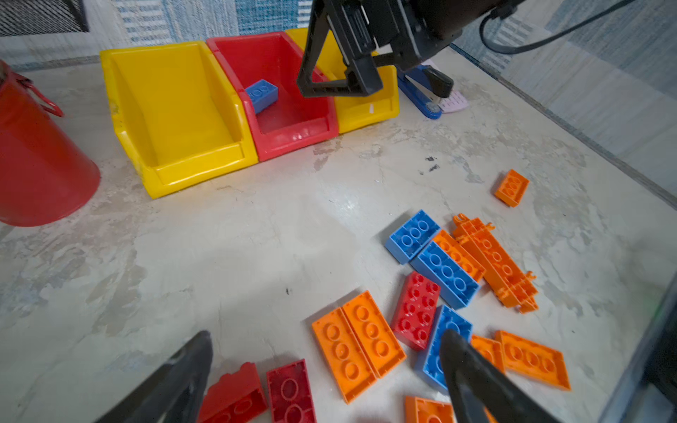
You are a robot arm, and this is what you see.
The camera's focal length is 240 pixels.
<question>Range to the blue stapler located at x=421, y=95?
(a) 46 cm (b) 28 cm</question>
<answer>a</answer>
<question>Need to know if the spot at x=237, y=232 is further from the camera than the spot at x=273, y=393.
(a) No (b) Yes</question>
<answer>b</answer>
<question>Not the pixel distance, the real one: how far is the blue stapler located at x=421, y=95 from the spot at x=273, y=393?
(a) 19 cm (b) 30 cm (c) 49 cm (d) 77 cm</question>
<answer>c</answer>
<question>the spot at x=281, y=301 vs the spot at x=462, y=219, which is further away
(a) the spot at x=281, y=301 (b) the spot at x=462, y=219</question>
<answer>b</answer>
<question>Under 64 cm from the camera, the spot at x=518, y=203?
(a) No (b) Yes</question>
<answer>b</answer>
